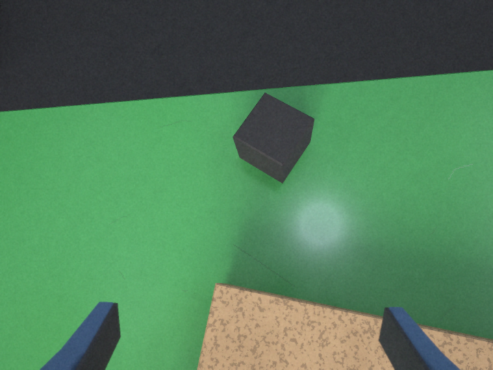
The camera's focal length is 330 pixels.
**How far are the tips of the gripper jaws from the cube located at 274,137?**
99mm

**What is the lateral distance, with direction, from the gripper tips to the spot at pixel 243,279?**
left by 2mm

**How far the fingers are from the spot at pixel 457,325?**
126mm

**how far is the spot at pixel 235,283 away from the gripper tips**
81mm

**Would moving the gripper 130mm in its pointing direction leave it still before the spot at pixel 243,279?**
no

